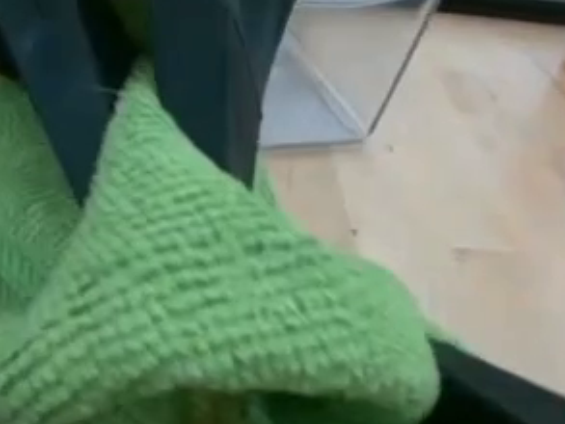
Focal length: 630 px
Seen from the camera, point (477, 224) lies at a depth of thirty-three centimetres.
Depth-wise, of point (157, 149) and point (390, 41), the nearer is point (157, 149).
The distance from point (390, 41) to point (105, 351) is twenty-eight centimetres.
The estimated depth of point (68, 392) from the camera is six centimetres.
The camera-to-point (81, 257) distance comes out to seven centimetres.
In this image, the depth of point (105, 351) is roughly six centimetres.
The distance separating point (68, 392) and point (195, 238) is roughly two centimetres.
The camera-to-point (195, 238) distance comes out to seven centimetres.
